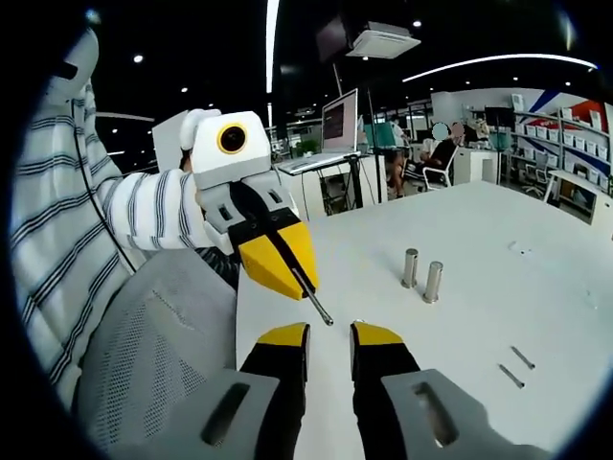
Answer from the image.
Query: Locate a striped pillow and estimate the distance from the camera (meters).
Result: I can't spot any striped pillow.
Query: Find the striped sleeve. Give the pixel, then the depth in meters.
Result: (145, 220), 0.208 meters
Query: Work out how far point (245, 236) is from the camera's viewpoint. Answer in meters. Answer in a sentence.
Result: I'd say 0.127 meters.
